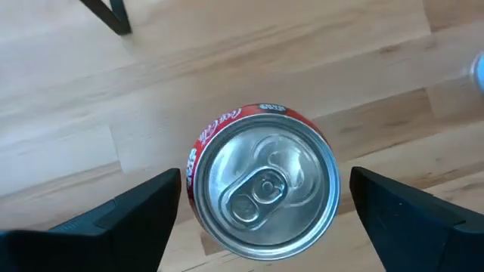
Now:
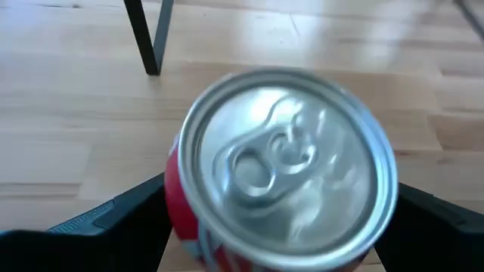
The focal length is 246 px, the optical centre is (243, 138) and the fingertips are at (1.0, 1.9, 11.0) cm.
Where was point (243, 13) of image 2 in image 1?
out of view
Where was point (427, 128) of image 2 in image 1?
[418, 10]
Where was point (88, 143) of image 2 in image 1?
[105, 126]
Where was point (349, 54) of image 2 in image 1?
out of view
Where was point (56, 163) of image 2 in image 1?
[90, 151]
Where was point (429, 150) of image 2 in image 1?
[417, 38]
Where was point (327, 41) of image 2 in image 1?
out of view
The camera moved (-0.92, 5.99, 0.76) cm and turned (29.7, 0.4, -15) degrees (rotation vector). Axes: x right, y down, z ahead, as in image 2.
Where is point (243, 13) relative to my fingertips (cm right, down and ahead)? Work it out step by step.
Same point in image 1: out of view, so can't triangulate
Depth ≈ 28.3 cm
Right of the camera = (x − centre x) × depth ÷ focal length = (243 − 243) × 28.3 ÷ 246 = 0.0 cm
Down from the camera = (y − centre y) × depth ÷ focal length = (13 − 138) × 28.3 ÷ 246 = -14.4 cm
From the fingertips = (right, down, depth) − fingertips = (0.0, -14.4, 28.3) − (1.0, 1.9, 11.0) = (-1.0, -16.3, 17.3) cm
Would closing now pinch that exact spot? no
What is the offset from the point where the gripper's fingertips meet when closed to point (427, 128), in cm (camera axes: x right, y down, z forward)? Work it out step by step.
Same point in image 1: (418, 10)
Lens distortion: small
Corrected for the turn = (418, 10) rotated by (-29.7, -0.4, 15) degrees = (412, 190)
Parallax in y = 190 − 128 = 62 px
Pixels from centre = 190 − 138 = 52 px
Depth = (focal length × move down − pixels from centre × move ahead) ÷ parallax = (246 × 5.99 − 52 × 0.76) ÷ 62 = (1473.54 − 39.52) ÷ 62 = 1434.02 ÷ 62 = 23.1 cm
Right of the camera ≈ 17.5 cm
Down from the camera ≈ -0.9 cm
From the fingertips = (right, down, depth) − fingertips = (17.5, -0.9, 23.1) − (1.0, 1.9, 11.0) = (16.5, -2.8, 12.1) cm
Would closing now pinch that exact spot? no
